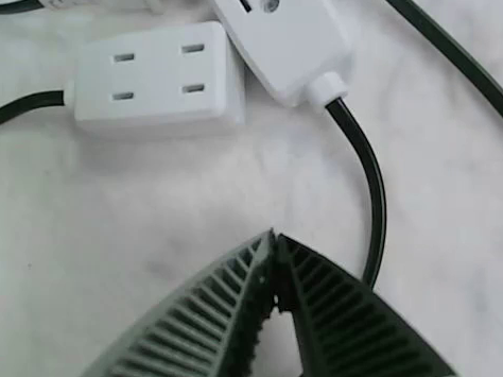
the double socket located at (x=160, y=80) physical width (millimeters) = 30
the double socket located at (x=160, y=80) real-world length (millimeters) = 50
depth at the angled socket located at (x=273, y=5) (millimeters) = 137
